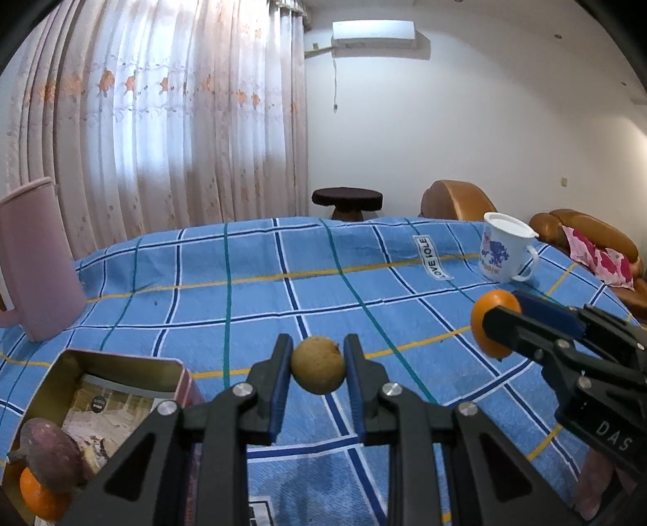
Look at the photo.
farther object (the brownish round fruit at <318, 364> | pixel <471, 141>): pixel <471, 141>
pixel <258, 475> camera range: 11.2 centimeters
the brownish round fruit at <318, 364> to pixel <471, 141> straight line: 265.5 centimeters
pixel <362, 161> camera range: 235.1 centimeters
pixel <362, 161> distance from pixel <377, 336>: 239.5 centimeters
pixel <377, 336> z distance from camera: 24.3 centimeters
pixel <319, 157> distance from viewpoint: 241.1 centimeters
